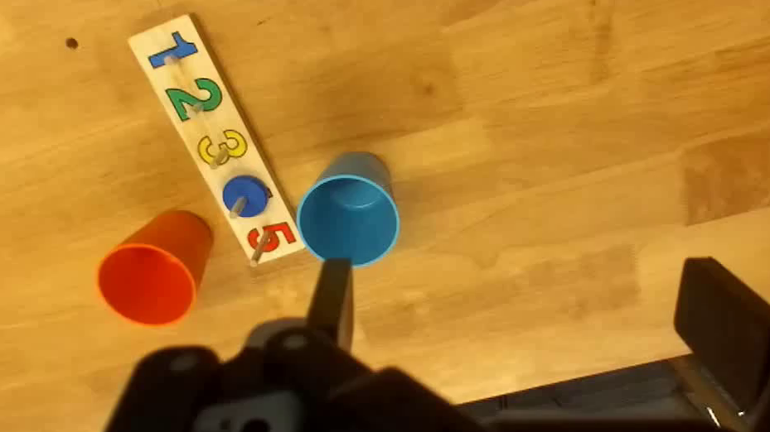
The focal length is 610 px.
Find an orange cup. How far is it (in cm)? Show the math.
Position in the image: (149, 274)
Opposite edges: (133, 234), (190, 306)
Size in pixels = sqrt((190 - 133)^2 + (306 - 234)^2) = 92 px
Actual size: about 7.6 cm
Distance from the camera = focal length * actual size / size in pixels = 610 * 7.6 / 92 = 50.4 cm
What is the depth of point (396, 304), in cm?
58.9
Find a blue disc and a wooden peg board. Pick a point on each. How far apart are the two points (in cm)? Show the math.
Blue disc: at (245, 187), depth: about 51.1 cm
Wooden peg board: at (167, 48), depth: about 46.9 cm
Gap in the image plane: about 11.6 cm
Depth gap = 51.1 - 46.9 = 4.2 cm
Straight-line distance = sqrt(gap in the image plane^2 + depth gap^2) = sqrt(11.6^2 + 4.2^2) = 12.3 cm
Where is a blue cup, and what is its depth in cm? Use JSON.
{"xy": [348, 212], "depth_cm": 53.6}
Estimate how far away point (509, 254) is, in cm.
56.5
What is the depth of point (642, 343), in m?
0.609
